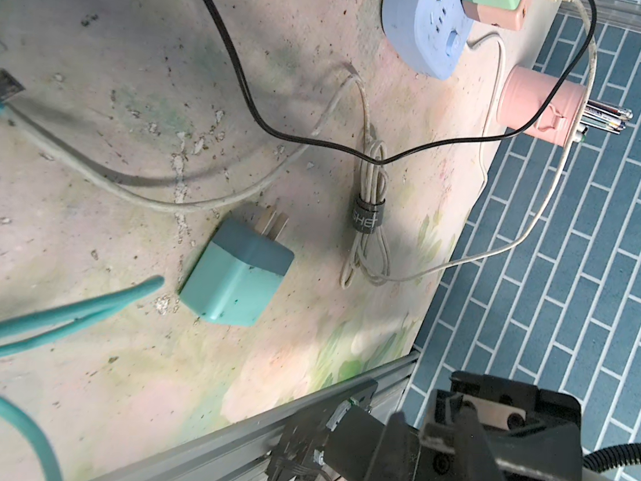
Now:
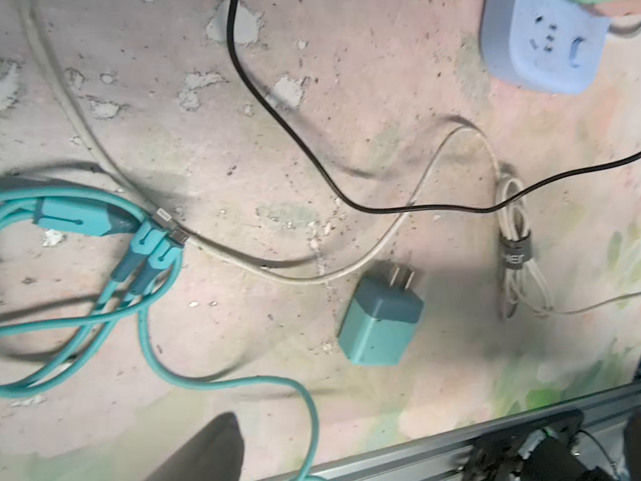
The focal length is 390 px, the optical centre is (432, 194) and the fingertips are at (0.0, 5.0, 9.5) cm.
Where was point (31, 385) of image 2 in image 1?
out of view
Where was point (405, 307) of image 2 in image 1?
[276, 257]
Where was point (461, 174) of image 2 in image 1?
[339, 126]
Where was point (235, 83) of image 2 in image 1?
out of view
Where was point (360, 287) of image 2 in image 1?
[221, 230]
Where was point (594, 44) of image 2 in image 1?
[460, 42]
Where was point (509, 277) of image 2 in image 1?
[357, 241]
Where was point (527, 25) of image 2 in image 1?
out of view
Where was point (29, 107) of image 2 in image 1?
out of view
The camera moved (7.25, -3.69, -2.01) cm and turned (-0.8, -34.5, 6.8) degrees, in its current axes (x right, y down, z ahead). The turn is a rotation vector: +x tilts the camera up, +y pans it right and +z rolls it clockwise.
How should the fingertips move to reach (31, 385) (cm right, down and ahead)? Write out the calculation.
In image 1: out of view, so can't triangulate
Depth ≈ 16.2 cm
Right of the camera ≈ -16.7 cm
Down from the camera ≈ 7.3 cm
Offset = (right, down, depth) − fingertips = (-16.7, 7.3, 16.2) − (0.0, 5.0, 9.5) = (-16.7, 2.3, 6.7) cm
If I closed now, would that point be between the fingertips? no
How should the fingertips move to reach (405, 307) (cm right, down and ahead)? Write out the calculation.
In image 1: (276, 257)
Lens distortion: small
With the camera's turn undone = (276, 257) rotated by (0.8, 34.5, -6.8) degrees = (527, 252)
Shift in x = 527 − 405 = 122 px
Pixels from centre = 527 − 432 = 95 px
Depth = (focal length × move right − pixels from centre × move ahead) / shift = (390 × 7.25 − 95 × (-2.01)) / 122 = (2827.5 − (-190.95)) / 122 = 3018.45 / 122 = 24.7 cm
Right of the camera ≈ -1.7 cm
Down from the camera ≈ 6.7 cm
Offset = (right, down, depth) − fingertips = (-1.7, 6.7, 24.7) − (0.0, 5.0, 9.5) = (-1.7, 1.7, 15.2) cm
If I closed now, would that point be between the fingertips? no
